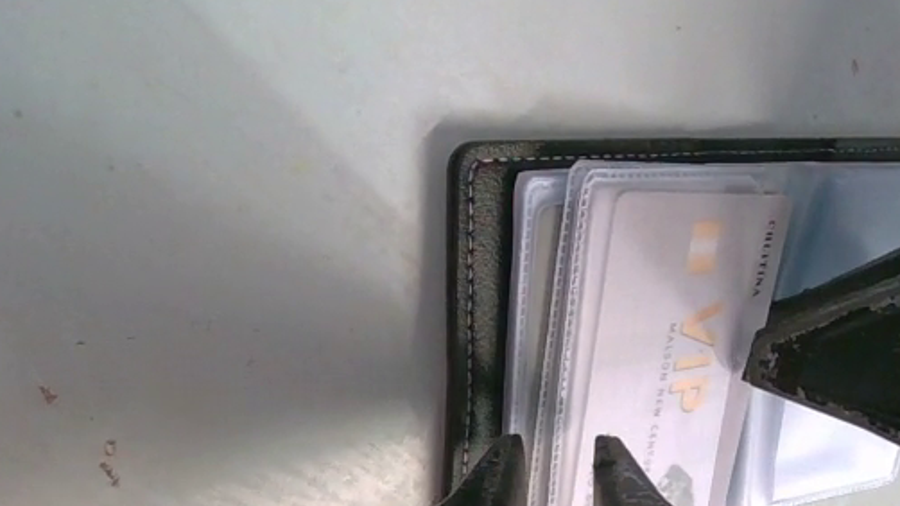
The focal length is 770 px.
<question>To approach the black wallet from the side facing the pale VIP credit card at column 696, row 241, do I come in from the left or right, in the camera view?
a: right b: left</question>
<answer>a</answer>
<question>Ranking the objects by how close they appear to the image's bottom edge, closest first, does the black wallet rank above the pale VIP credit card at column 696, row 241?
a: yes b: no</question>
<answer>b</answer>
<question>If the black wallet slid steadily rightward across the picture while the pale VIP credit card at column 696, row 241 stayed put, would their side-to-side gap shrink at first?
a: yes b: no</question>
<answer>a</answer>
